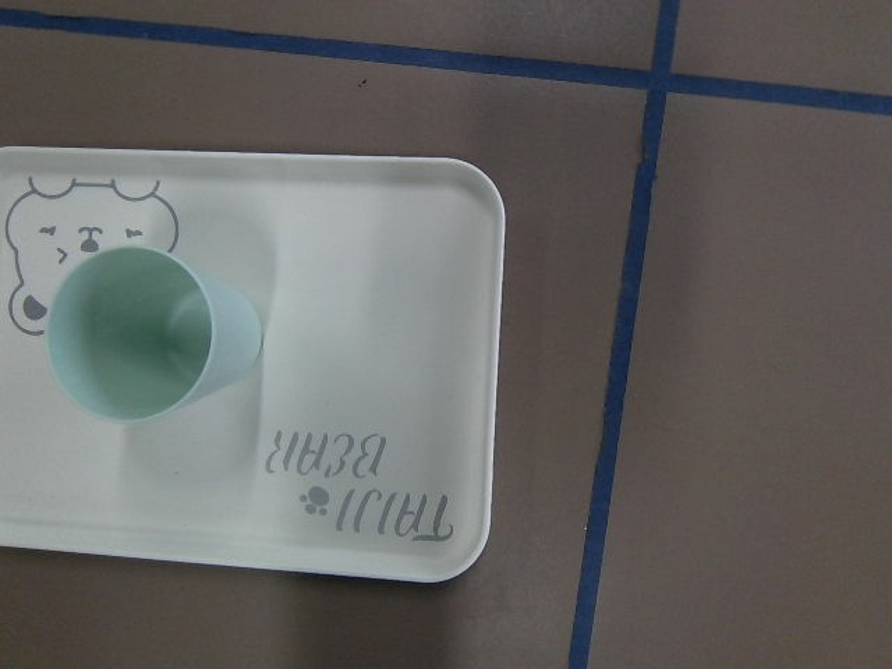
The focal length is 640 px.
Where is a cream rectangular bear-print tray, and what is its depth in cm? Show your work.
Pixel: (406, 278)
Edges: (243, 566), (253, 153)
Span in pixels = √((253 − 243)² + (566 − 153)²) = 413 px
Actual span ≈ 22.5 cm
Distance = focal length × actual span / span in pixels = 640 × 22.5 / 413 = 34.9 cm
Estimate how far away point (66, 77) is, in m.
0.370
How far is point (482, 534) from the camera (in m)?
0.338
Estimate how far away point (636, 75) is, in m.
0.345
